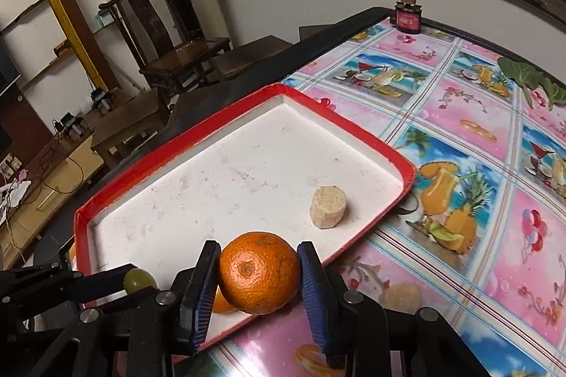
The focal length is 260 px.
Please tell me whether the orange seen at (260, 273) or the beige chunk seen at (329, 202) is farther from the camera. -> The beige chunk.
Judging from the image, how far is the beige chunk seen at (329, 202) from the orange seen at (260, 273)? [cm] Round it. -> 11 centimetres.
